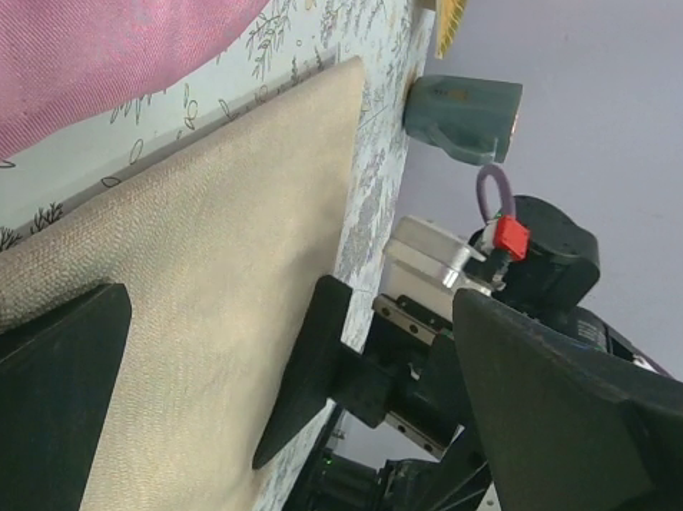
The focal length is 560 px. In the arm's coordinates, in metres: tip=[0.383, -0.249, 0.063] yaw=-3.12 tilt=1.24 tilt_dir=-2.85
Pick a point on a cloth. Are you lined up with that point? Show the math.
Cloth: at (15, 10)
Where the gripper would land if it went straight down: (152, 266)
Error right in the image: about -0.037 m
Error up in the image: about 0.080 m
Image right, in the arm's axes = (cos(yaw), sin(yaw)) = (cos(-3.12), sin(-3.12)) = (-1.000, -0.022)
Image up, in the arm's axes = (-sin(yaw), cos(yaw)) = (0.022, -1.000)
Move = error right * image right + error up * image up = -0.037 * (-1.000, -0.022) + 0.080 * (0.022, -1.000) = (0.039, -0.079) m
New position = tip + move = (0.383, -0.249) + (0.039, -0.079) = (0.422, -0.328) m
Length of the move = sqrt(0.039^2 + (-0.079)^2) = 0.088 m
Lined up (within 0.02 m)? 0.088 >= 0.02, so no
